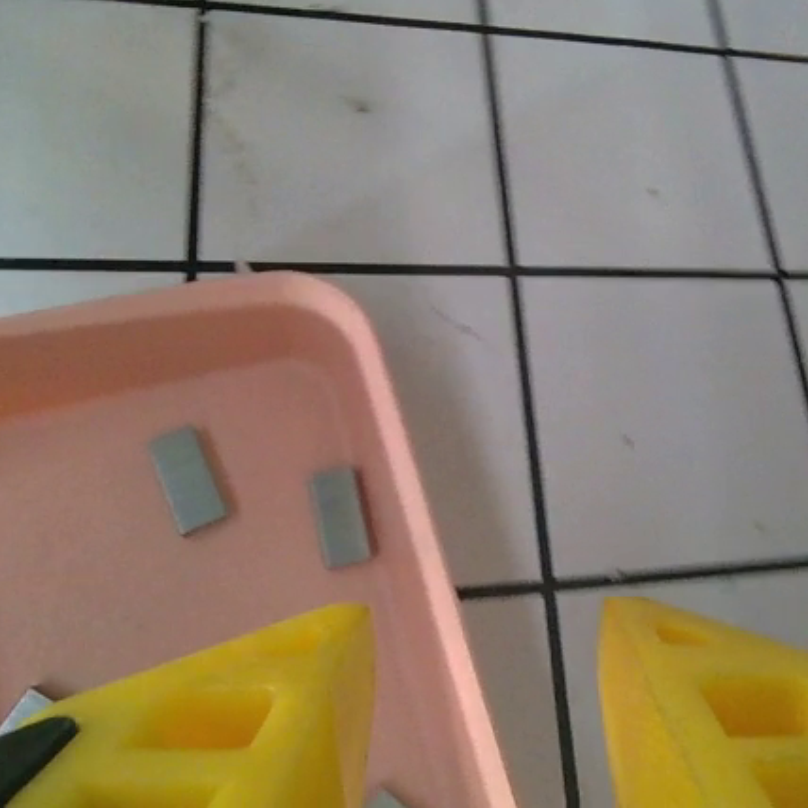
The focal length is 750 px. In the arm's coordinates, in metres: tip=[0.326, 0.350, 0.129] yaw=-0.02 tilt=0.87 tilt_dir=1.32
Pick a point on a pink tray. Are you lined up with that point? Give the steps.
Pink tray: pixel (29, 563)
Going straight down, the gripper lands at: (370, 648)
Gap right in the picture ~ -0.087 m
Gap up in the picture ~ 0.021 m
Picture right, in the arm's axes = (cos(yaw), sin(yaw)) = (cos(-0.02), sin(-0.02)) = (1.000, -0.020)
Picture up, in the arm's axes = (-sin(yaw), cos(yaw)) = (0.020, 1.000)
Move = gap right * picture right + gap up * picture up = -0.087 * (1.000, -0.020) + 0.021 * (0.020, 1.000) = (-0.087, 0.023) m
Goal = tip + move = (0.326, 0.350) + (-0.087, 0.023) = (0.239, 0.373) m
Distance to move = sqrt((-0.087)**2 + 0.023**2) = 0.090 m
Lined up (within 0.02 m)? 0.090 >= 0.02, so no
